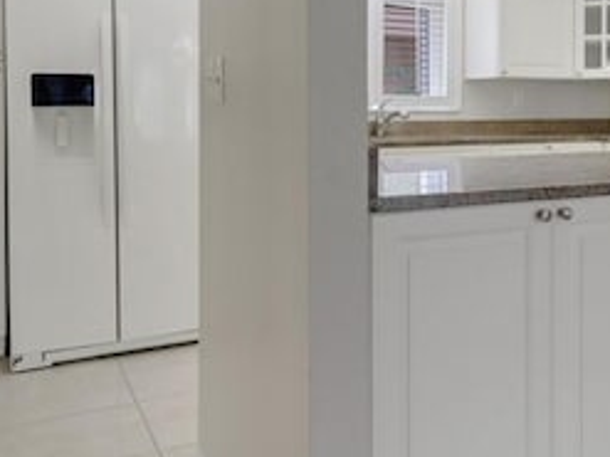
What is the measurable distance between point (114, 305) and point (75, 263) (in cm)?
25

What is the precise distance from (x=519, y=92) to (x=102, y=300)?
10.3ft

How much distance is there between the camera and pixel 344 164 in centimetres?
150

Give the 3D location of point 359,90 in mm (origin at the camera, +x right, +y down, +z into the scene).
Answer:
(110, -272, 1496)

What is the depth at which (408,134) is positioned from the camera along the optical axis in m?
4.88

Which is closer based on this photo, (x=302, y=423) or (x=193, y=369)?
(x=302, y=423)

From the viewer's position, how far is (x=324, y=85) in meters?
1.47

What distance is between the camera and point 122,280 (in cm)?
367

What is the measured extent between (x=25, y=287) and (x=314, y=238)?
7.79 ft

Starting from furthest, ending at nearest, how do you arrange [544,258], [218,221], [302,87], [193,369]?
[193,369] → [218,221] → [544,258] → [302,87]

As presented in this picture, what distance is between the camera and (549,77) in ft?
16.1

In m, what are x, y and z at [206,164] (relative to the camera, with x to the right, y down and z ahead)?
(-0.27, -0.19, 2.29)

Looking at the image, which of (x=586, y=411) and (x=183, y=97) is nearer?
(x=586, y=411)

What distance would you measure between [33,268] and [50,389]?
0.52m

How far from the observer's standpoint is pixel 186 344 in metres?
3.91

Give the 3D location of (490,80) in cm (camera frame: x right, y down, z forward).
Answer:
(128, -102, 513)

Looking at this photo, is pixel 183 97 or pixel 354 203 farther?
pixel 183 97

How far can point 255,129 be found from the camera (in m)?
1.81

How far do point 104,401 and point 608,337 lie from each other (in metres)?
2.05

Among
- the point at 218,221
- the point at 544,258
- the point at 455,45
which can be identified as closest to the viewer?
the point at 544,258

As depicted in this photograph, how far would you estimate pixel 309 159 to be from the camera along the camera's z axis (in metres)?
1.48

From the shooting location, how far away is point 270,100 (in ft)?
5.53

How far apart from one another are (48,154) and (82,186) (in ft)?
0.64
